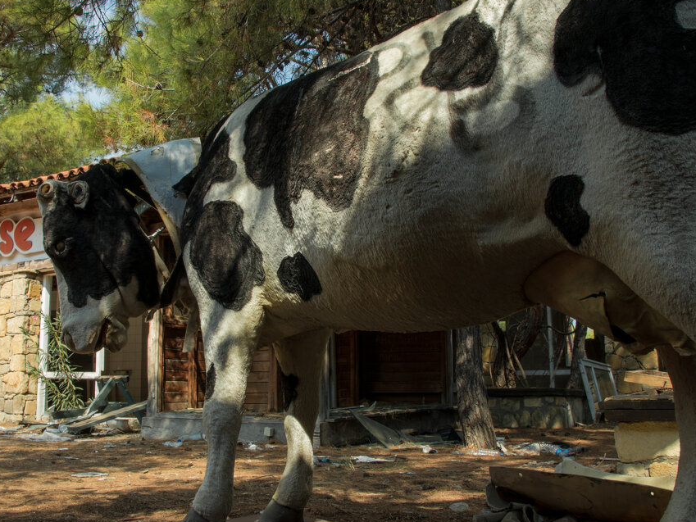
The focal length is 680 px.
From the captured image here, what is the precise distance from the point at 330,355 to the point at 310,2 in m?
4.79

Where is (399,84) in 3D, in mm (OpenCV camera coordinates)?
(166, -569, 2188)

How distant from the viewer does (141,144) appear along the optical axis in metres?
9.76

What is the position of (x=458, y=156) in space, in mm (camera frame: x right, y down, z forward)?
(317, -299, 1954)

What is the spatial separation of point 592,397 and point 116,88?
29.9 ft

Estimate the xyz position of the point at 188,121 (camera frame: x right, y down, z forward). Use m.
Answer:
(-1.68, -1.47, 7.08)

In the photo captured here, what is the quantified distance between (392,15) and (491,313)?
20.9 ft

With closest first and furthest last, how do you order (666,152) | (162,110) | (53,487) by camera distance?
(666,152) → (53,487) → (162,110)

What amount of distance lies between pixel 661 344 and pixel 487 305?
0.53 meters

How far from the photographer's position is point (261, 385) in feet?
34.2

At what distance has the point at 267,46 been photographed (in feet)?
19.4

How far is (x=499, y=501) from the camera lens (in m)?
3.57

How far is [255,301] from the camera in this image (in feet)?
8.65

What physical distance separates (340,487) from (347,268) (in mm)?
2966

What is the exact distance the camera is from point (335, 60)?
8.45 m

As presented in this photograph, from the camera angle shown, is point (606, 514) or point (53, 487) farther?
point (53, 487)

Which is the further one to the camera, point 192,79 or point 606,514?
point 192,79

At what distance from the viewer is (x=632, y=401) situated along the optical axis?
190 inches

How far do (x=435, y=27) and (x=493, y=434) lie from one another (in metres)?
5.95

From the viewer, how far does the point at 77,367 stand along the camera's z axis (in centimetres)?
1035

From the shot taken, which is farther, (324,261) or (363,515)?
(363,515)

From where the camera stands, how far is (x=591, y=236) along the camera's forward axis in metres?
1.77

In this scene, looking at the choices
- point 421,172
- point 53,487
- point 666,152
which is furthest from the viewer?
point 53,487
